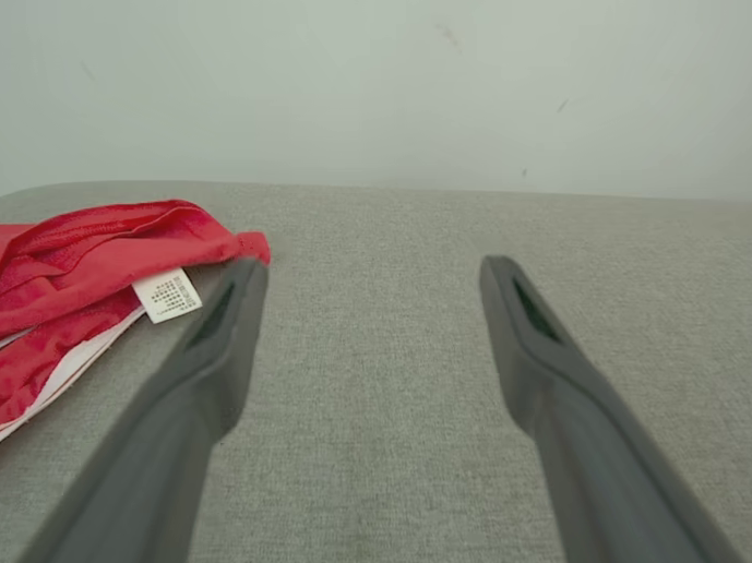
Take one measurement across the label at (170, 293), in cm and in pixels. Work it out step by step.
Real span ≈ 2.7 cm
Endpoints: (142, 304), (193, 285)
Span in the image = √((193 − 142)² + (304 − 285)²) = 54 px
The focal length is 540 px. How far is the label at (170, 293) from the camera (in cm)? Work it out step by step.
Distance = focal length × real span / span in the image = 540 × 2.7 / 54 = 27.0 cm
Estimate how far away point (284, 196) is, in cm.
42.6
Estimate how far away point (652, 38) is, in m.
0.640
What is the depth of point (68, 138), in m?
0.672
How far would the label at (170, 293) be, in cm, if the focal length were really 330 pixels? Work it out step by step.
Distance = focal length × real span / span in the image = 330 × 2.7 / 54 = 16.5 cm
